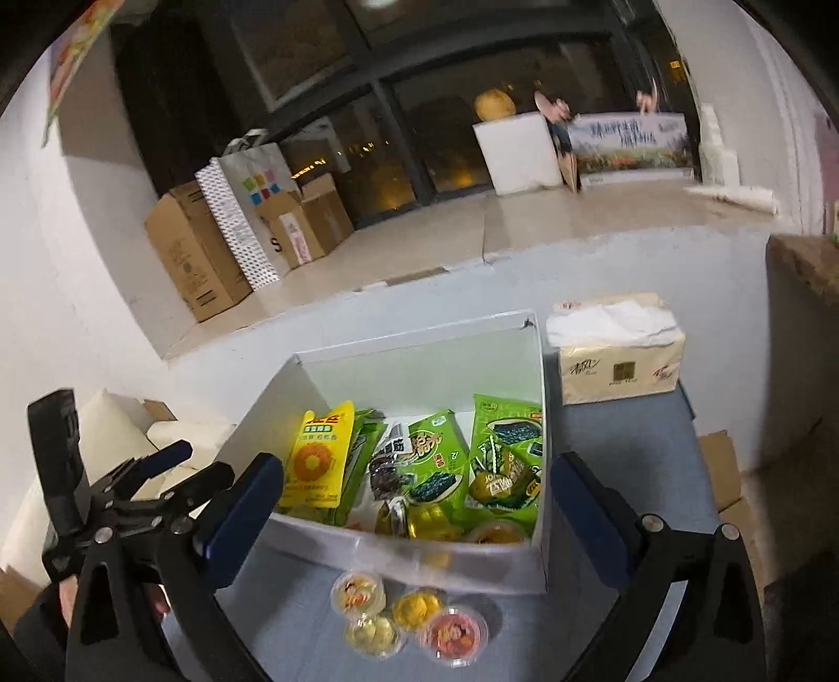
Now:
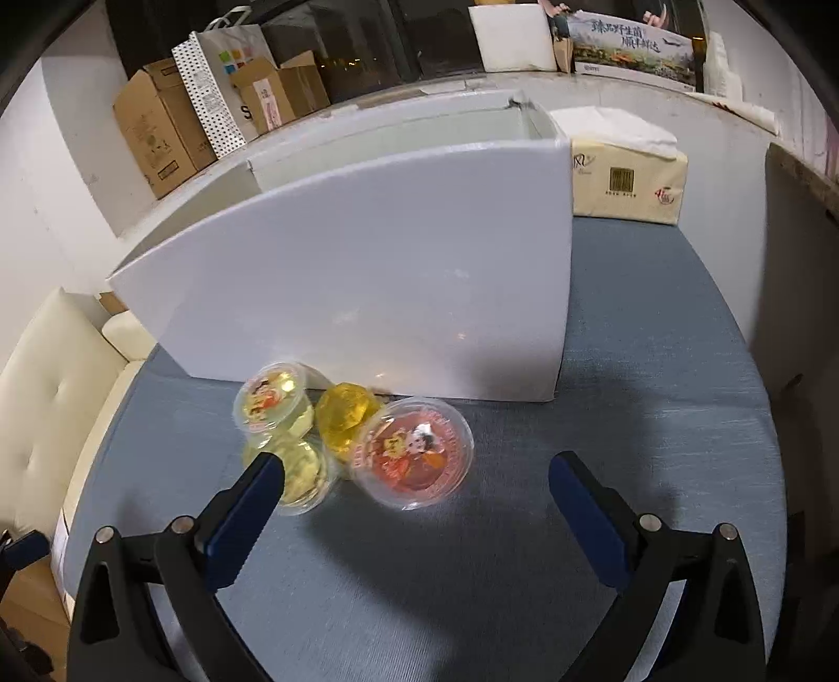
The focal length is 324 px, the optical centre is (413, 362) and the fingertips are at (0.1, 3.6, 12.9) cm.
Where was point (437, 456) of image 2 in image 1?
[468, 639]
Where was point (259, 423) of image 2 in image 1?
[353, 614]
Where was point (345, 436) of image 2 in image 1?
[414, 627]
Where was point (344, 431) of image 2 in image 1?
[414, 625]
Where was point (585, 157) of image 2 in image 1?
[591, 361]
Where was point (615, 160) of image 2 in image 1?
[618, 357]
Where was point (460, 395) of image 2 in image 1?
[483, 594]
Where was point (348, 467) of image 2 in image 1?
[416, 644]
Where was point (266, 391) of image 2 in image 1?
[355, 592]
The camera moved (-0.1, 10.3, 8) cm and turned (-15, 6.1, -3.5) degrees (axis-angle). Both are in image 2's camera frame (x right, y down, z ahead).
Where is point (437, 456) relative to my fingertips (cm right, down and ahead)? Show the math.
Same point in image 1: (468, 639)
Lens distortion: too large to triangulate
Depth: about 11.7 cm
Right of the camera = (x - centre x) * depth / focal length = (437 - 413) * 11.7 / 324 = 0.9 cm
Down from the camera = (y - centre y) * depth / focal length = (456 - 362) * 11.7 / 324 = 3.4 cm
From the fingertips = (right, down, depth) - fingertips = (0.9, 3.4, 11.7) - (0.1, 3.6, 12.9) = (0.8, -0.2, -1.2) cm
Would closing now pinch that exact spot? yes
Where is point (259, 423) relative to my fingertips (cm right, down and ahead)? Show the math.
Same point in image 1: (353, 614)
Lens distortion: too large to triangulate
Depth: about 14.7 cm
Right of the camera: about -7.7 cm
Down from the camera: about 3.0 cm
From the fingertips = (right, down, depth) - fingertips = (-7.7, 3.0, 14.7) - (0.1, 3.6, 12.9) = (-7.8, -0.6, 1.8) cm
Would closing now pinch that exact spot? no
